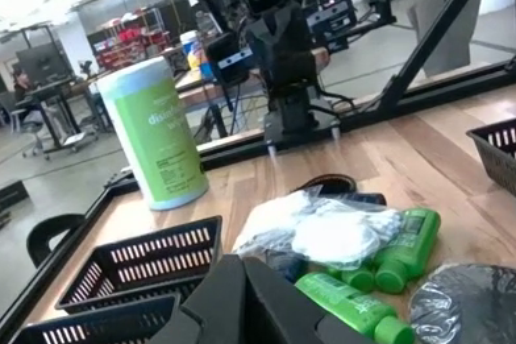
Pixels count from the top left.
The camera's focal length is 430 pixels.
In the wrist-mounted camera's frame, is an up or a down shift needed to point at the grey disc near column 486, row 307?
down
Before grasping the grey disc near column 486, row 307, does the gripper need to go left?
no
